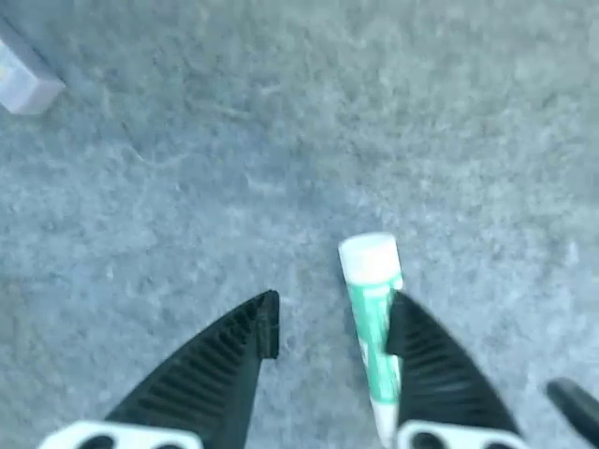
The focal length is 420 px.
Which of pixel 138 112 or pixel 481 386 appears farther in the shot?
pixel 138 112

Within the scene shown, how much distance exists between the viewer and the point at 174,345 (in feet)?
0.58

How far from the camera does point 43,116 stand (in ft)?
0.54

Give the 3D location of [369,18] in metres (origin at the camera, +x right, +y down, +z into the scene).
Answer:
(0.020, -0.070, 0.143)

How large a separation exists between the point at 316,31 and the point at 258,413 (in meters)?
0.15

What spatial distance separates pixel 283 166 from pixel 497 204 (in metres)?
0.08

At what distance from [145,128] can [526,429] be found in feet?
0.62

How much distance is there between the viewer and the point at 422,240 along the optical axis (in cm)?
15.6

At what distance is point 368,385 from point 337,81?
0.12m

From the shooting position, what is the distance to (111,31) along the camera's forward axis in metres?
0.16

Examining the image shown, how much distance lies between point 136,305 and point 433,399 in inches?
5.18

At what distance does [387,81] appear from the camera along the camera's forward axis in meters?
0.15

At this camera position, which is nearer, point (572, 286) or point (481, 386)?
point (481, 386)

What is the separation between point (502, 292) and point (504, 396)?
0.140 feet

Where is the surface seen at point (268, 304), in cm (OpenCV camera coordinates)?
(-1.3, 2.4, 12.5)

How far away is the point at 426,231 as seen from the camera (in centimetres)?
15.5

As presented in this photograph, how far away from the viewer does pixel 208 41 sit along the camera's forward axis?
0.498 feet

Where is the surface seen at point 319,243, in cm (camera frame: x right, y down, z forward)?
(0.3, 0.7, 16.1)

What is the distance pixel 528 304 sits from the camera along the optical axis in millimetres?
156

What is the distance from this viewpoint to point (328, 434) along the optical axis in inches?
6.98
